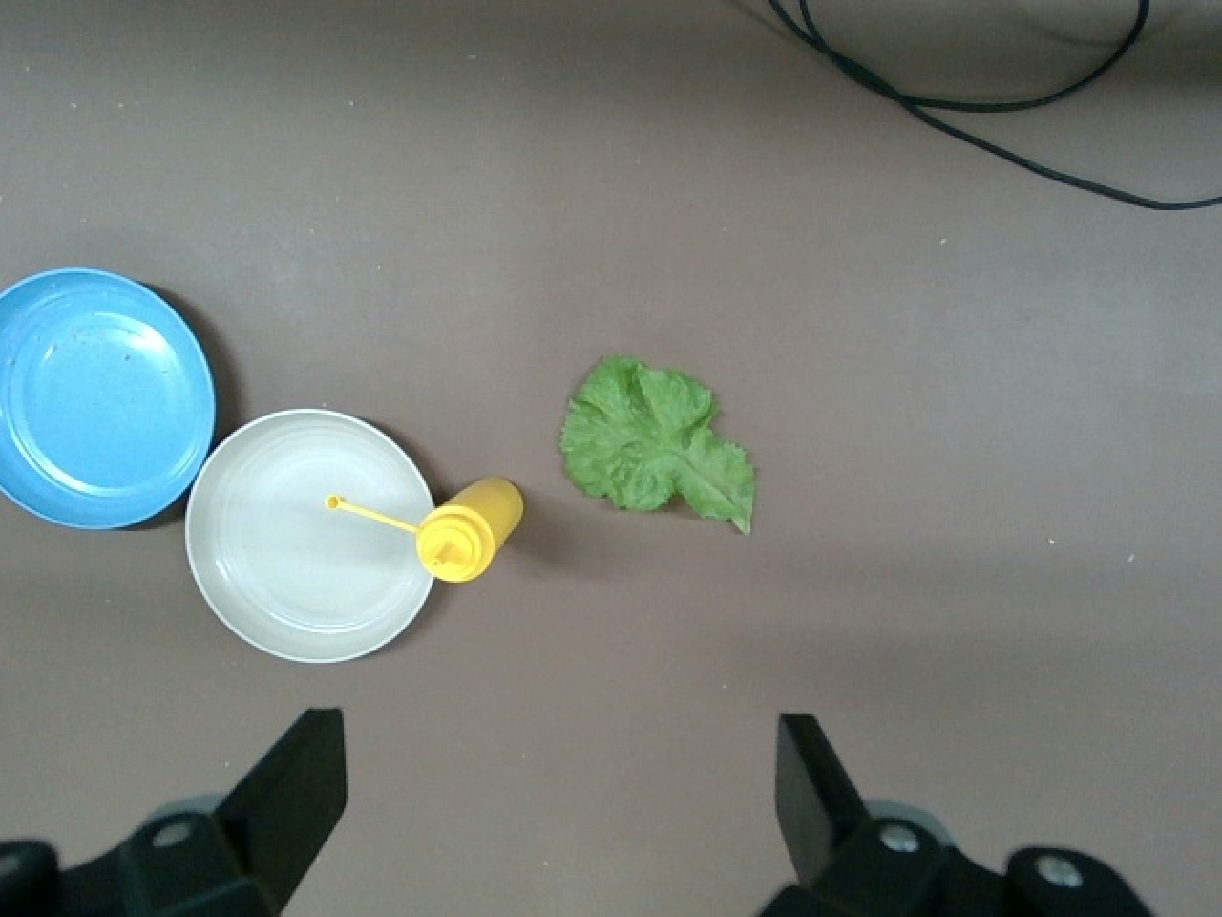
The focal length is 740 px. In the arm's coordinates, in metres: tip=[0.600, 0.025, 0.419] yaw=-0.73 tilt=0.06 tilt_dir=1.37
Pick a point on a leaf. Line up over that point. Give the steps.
Leaf: at (638, 440)
Where the gripper would land: (611, 503)
Error right in the image: about 0.021 m
Error up in the image: about 0.048 m
Image right, in the arm's axes = (cos(yaw), sin(yaw)) = (cos(-0.73), sin(-0.73)) = (0.745, -0.667)
Image up, in the arm's axes = (-sin(yaw), cos(yaw)) = (0.667, 0.745)
Move = error right * image right + error up * image up = 0.021 * (0.745, -0.667) + 0.048 * (0.667, 0.745) = (0.048, 0.022) m
Goal = tip + move = (0.600, 0.025) + (0.048, 0.022) = (0.648, 0.047) m
Distance to move = sqrt(0.048^2 + 0.022^2) = 0.053 m
Lined up before the move (within 0.02 m)? 0.053 >= 0.02, so no
